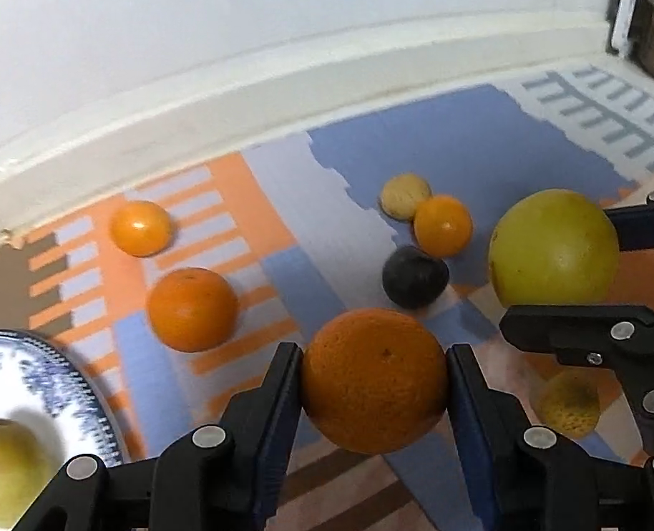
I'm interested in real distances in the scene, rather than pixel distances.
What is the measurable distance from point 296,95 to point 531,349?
10.32 inches

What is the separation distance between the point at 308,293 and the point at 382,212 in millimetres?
72

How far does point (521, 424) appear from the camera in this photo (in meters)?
0.078

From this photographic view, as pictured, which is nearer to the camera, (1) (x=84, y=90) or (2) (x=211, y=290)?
(2) (x=211, y=290)

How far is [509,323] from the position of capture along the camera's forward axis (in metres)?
0.143

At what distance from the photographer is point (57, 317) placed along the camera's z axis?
0.215 m

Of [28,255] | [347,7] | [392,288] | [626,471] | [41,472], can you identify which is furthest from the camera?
[347,7]

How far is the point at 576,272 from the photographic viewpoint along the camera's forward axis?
0.130 metres

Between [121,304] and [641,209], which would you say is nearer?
[641,209]

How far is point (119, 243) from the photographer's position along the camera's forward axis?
22.9cm

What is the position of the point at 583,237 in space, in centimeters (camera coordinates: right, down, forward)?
(8.6, -0.9, 13.0)

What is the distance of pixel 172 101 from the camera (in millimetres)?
288

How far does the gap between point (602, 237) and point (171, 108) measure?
0.277 meters

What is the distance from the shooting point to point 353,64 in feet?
1.080

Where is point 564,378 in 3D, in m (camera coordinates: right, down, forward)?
(0.093, 0.046, 0.151)

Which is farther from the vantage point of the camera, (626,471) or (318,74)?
(318,74)

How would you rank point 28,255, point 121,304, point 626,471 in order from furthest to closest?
point 28,255 > point 121,304 > point 626,471

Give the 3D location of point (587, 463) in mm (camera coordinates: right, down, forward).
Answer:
(45, 36, 62)

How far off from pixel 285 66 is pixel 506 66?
247 millimetres

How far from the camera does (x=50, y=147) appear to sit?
26.3 cm

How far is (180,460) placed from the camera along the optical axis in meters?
0.071

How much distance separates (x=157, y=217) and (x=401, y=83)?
0.247 meters

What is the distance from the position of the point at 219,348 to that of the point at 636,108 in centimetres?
43.6
